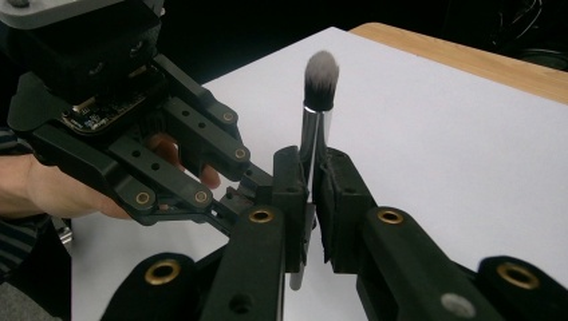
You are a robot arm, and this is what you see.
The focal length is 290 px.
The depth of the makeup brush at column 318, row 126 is 87 mm.
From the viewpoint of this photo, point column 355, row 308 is 197 mm away.
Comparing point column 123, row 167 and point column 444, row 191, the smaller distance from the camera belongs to point column 123, row 167.
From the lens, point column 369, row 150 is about 304 mm away.
